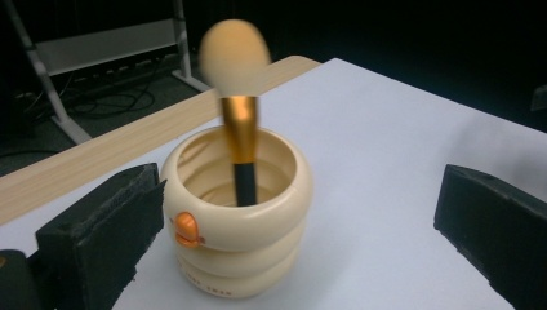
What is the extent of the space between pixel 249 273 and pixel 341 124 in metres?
0.275

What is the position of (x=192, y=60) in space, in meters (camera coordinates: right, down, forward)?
(-0.603, -0.709, 2.086)

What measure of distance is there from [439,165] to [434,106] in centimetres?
15.7

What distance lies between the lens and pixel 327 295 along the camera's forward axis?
223 millimetres

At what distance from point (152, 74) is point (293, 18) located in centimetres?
107.6

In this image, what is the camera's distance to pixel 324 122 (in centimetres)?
40.6

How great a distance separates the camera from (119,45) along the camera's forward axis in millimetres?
1491

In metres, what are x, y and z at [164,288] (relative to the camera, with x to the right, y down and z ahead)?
(-0.085, 0.104, 0.216)

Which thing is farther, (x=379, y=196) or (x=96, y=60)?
(x=96, y=60)

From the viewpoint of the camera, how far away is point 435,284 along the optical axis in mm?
236

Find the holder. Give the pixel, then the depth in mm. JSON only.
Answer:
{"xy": [239, 226], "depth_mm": 156}

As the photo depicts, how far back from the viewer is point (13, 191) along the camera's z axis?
0.977 feet

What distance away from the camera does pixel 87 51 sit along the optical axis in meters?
1.415

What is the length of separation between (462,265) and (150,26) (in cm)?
173.6

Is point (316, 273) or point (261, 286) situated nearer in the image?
point (261, 286)

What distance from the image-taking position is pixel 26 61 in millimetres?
1421

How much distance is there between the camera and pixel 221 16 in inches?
84.37

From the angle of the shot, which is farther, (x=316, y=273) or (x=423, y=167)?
(x=423, y=167)
